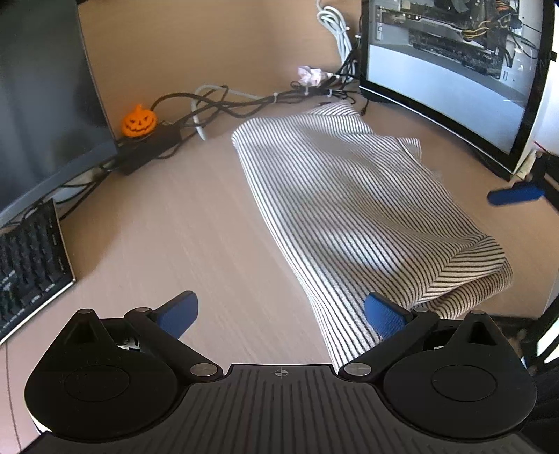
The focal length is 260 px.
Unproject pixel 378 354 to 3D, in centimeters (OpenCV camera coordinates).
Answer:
(2.7, 3.4, 6.3)

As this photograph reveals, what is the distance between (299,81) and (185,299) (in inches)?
19.66

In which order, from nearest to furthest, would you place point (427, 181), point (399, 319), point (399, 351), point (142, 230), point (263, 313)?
point (399, 351), point (399, 319), point (263, 313), point (427, 181), point (142, 230)

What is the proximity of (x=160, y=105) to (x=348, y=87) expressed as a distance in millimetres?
384

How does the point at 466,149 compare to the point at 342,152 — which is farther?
the point at 466,149

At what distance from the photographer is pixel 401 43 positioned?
42.3 centimetres

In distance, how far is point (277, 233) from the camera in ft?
0.709

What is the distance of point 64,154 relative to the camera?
0.188 metres

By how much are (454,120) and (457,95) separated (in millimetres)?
45

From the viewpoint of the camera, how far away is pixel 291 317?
197mm

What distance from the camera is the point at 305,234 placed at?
0.205 m

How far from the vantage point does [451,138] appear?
0.365m

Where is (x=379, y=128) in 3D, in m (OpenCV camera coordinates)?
(0.167, -0.171, 0.391)

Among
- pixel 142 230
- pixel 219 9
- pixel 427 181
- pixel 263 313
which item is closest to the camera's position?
pixel 263 313

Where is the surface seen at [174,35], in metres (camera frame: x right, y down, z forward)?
(-0.169, -0.315, 0.308)

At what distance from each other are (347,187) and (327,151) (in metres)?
0.066

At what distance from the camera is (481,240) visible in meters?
0.179

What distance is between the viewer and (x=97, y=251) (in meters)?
0.254

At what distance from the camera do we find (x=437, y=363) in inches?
2.13

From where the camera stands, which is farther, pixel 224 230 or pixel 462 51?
pixel 462 51

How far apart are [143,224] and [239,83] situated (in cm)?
31.5

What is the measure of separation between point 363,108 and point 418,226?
1.054ft

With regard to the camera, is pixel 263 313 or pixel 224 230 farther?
pixel 224 230
